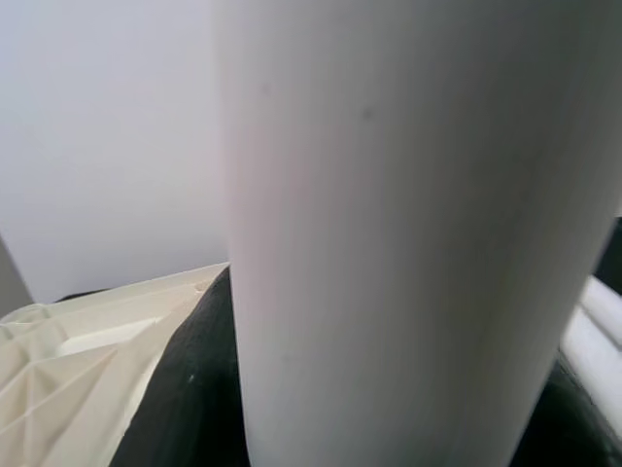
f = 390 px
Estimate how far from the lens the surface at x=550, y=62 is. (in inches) about 1.6 in
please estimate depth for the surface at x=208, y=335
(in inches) about 2.5 in
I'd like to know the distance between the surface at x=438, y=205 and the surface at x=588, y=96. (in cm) about 2.0 cm
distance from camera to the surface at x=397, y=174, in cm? about 4.5 cm
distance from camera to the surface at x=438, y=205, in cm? about 4.6 cm
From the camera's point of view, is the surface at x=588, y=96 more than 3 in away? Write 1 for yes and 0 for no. 0
